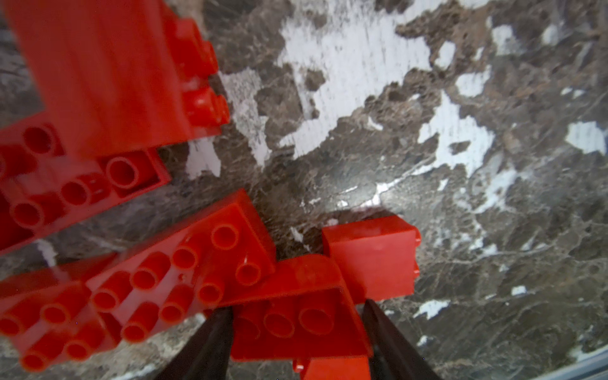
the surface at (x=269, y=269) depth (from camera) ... 82 mm
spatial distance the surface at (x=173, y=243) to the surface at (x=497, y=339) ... 197 mm
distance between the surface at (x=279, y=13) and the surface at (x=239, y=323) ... 114 mm
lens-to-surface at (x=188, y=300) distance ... 79 mm
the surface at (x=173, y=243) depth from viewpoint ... 77 mm
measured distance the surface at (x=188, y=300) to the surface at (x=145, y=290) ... 15 mm
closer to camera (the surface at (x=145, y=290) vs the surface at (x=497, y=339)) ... the surface at (x=145, y=290)
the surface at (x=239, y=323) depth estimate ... 88 mm
